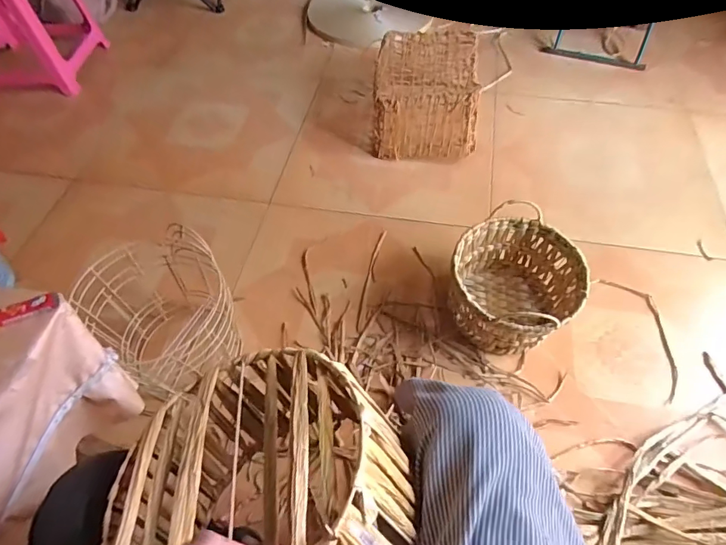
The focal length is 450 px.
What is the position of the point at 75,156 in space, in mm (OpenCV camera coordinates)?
(-795, -321, 1242)

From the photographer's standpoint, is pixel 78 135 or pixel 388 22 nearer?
pixel 78 135

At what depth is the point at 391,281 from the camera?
1.07 m

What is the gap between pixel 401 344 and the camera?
38.17 inches

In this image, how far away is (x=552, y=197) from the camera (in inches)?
46.34

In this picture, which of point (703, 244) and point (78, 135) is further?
point (78, 135)

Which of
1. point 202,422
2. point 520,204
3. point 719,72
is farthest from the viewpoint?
point 719,72

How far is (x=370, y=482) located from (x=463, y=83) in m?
1.09

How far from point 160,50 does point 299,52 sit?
1.901ft

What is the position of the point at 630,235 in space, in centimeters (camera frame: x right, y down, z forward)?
(66.1, -9.1, 110.9)

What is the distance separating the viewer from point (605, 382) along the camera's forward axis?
931 mm

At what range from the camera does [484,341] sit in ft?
3.03

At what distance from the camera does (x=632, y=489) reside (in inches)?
30.66

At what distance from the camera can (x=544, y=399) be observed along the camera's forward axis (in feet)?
2.96

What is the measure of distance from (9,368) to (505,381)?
2.669ft

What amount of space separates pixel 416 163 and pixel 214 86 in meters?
0.77

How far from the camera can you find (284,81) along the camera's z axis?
1.52 m

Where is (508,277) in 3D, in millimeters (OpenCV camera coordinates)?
(347, 12, 1069)

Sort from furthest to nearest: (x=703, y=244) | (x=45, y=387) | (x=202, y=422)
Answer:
1. (x=703, y=244)
2. (x=45, y=387)
3. (x=202, y=422)

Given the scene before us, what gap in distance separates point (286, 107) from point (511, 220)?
0.85 meters

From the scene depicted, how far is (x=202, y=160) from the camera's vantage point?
1293 mm

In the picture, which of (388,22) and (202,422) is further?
(388,22)

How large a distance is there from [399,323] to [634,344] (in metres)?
0.51
